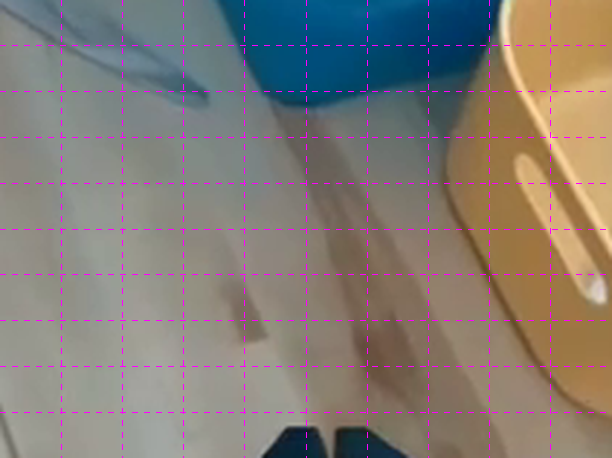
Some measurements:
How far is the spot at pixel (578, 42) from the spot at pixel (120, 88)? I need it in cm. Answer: 16.0 centimetres
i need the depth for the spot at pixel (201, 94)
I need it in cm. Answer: 32.8 centimetres
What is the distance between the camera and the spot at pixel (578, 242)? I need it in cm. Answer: 29.4 centimetres
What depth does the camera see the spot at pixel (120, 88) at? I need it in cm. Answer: 32.2 centimetres
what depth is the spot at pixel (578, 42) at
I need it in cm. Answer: 34.2 centimetres
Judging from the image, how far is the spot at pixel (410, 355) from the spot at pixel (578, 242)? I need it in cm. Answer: 6.3 centimetres
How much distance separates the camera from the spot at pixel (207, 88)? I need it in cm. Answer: 33.0 centimetres
